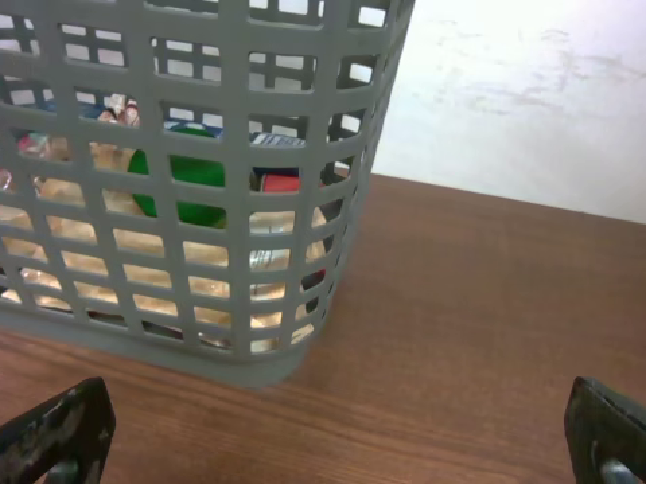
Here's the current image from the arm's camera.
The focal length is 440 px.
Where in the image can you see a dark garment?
This image doesn't seem to have a dark garment in it.
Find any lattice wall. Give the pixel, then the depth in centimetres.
(119, 330), 28.7 centimetres
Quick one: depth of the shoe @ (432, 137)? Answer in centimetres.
This image doesn't seem to have a shoe in it.
